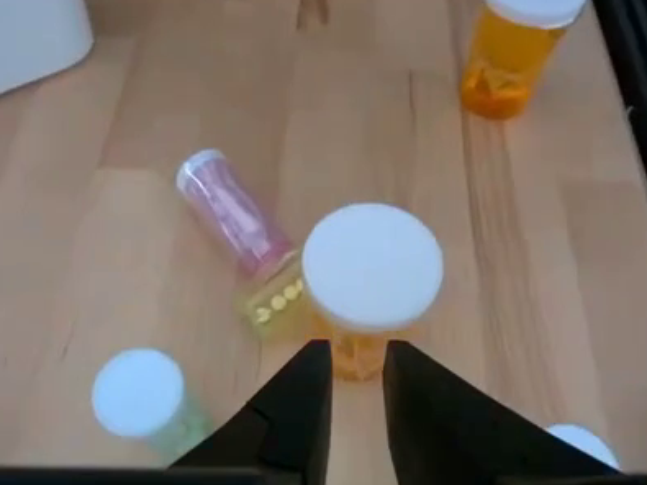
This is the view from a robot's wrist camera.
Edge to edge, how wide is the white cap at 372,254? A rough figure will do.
4 centimeters.
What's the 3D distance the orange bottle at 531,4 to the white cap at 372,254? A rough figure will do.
15 centimeters.
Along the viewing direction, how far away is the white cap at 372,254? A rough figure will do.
17 centimeters.
